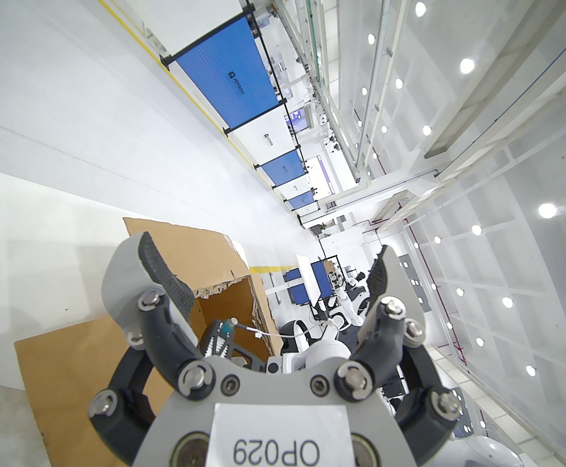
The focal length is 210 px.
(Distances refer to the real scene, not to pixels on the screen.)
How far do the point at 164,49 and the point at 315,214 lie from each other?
561.1 centimetres

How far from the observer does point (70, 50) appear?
3.801ft

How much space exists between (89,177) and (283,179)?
491.8 cm

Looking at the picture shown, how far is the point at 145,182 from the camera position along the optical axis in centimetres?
144.0

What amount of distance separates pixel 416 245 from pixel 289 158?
5887 mm

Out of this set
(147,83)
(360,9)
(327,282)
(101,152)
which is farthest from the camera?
(360,9)

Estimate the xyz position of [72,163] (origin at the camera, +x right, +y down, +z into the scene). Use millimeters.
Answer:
(-991, -366, 974)

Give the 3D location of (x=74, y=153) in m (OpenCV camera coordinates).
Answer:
(-1.014, -0.432, 1.003)

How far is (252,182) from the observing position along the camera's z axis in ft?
14.06

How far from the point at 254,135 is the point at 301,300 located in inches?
127.48

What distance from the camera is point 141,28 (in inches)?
82.80

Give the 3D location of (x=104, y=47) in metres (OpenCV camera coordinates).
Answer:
(-1.319, -1.472, 1.473)

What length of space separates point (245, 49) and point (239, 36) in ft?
0.57

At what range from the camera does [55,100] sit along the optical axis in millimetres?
988

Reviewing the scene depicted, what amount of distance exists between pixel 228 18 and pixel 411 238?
26.522 feet

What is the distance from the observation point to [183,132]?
2.27 metres

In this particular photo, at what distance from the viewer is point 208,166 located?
260.7cm

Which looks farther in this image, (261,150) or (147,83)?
(261,150)

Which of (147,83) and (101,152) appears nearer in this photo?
(101,152)

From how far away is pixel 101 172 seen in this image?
44.21 inches

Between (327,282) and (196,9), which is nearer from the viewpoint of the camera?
(196,9)

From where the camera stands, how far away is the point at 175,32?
2.11 meters

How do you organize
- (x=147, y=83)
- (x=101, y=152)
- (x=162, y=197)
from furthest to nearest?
(x=147, y=83) → (x=162, y=197) → (x=101, y=152)
